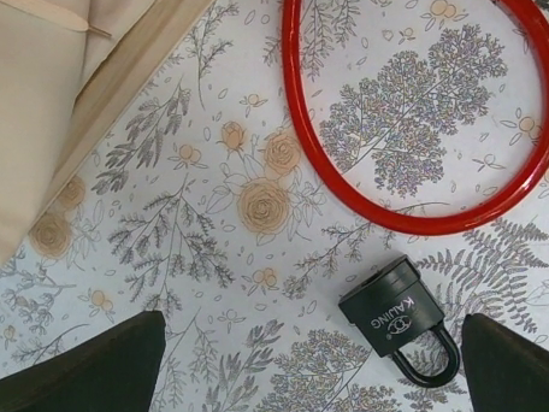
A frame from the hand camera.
Robot gripper fingers open to 0.03m: is the padlock narrow enough to fit between them? Reply YES or NO.
NO
Must the padlock go left or right to be in the horizontal centre of the picture?
left
